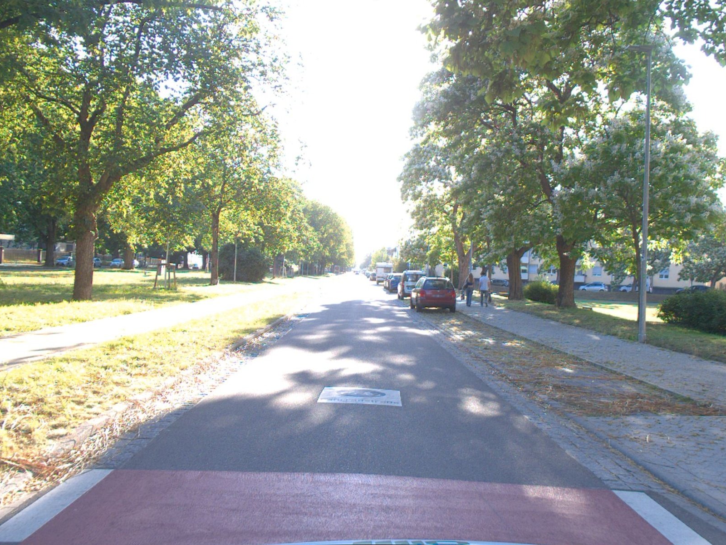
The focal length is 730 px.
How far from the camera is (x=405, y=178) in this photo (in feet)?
187

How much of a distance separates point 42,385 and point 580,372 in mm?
8413

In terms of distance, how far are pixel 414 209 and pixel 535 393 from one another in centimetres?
5201

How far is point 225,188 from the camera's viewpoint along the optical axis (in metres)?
42.1

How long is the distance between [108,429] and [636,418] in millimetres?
5554

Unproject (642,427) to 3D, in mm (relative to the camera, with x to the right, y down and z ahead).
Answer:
(2945, 1556, 7689)

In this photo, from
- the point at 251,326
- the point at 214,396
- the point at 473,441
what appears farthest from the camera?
the point at 251,326

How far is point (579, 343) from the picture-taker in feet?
57.9

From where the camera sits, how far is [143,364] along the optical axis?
1069cm

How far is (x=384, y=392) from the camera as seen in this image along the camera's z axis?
30.3 ft

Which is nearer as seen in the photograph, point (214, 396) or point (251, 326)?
point (214, 396)

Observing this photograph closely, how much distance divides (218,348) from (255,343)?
2.25 meters

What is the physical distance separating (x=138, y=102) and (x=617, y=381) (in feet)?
50.4

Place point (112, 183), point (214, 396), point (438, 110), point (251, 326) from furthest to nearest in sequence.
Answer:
point (438, 110) → point (112, 183) → point (251, 326) → point (214, 396)

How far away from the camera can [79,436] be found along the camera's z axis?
20.4 ft

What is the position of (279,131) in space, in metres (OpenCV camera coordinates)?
(-2.65, -4.28, 23.33)

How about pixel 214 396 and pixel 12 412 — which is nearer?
pixel 12 412

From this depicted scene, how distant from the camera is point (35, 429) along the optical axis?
6.22 meters

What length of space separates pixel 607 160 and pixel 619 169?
6.63 feet

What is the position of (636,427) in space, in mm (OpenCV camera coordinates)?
(2899, 1564, 7741)

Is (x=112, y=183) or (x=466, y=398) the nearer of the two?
(x=466, y=398)

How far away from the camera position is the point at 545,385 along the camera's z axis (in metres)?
10.8

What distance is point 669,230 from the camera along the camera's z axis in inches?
881
